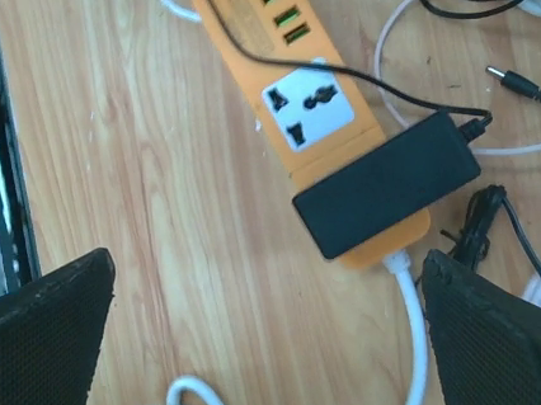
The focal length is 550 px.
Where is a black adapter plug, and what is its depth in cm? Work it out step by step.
Location: (418, 166)
Edge pixels: (308, 231), (467, 138)
Size in the image = sqrt((467 - 308)^2 + (231 - 138)^2) = 184 px
True size ≈ 7.1 cm
Distance from the camera = focal length * true size / size in the image = 550 * 7.1 / 184 = 21.2 cm
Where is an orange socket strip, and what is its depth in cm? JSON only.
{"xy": [264, 9], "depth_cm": 25.9}
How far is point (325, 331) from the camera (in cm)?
29.2
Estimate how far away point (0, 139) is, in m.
0.312
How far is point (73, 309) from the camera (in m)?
0.120
